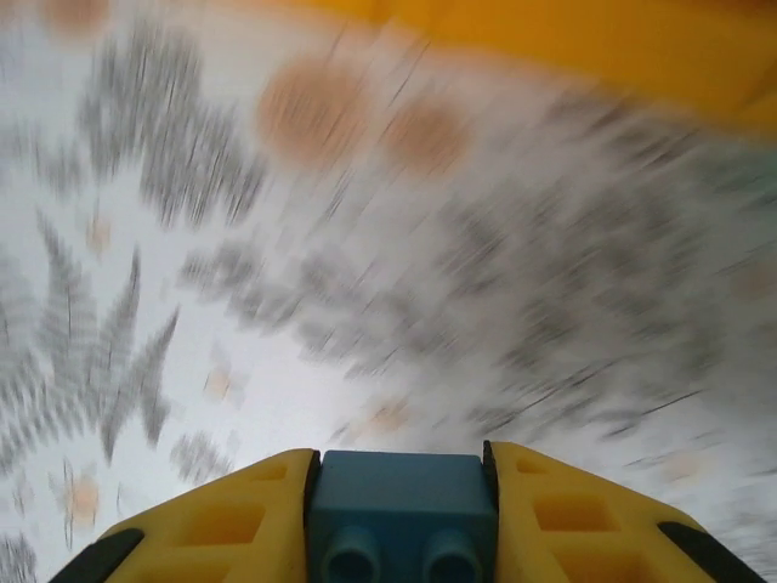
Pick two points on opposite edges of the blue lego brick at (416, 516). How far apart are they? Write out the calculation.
True size ≈ 2.7 cm
Endpoints: (307, 516), (497, 516)
Apparent size = 497 - 307 = 190 px
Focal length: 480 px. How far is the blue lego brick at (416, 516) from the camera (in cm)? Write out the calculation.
Distance from the camera = focal length · true size / apparent size = 480 · 2.7 / 190 = 6.8 cm
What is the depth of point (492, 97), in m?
0.17
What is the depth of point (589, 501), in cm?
6.8
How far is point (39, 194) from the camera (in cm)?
18.2
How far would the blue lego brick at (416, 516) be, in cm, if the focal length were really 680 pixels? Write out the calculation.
Distance from the camera = focal length · true size / apparent size = 680 · 2.7 / 190 = 9.7 cm
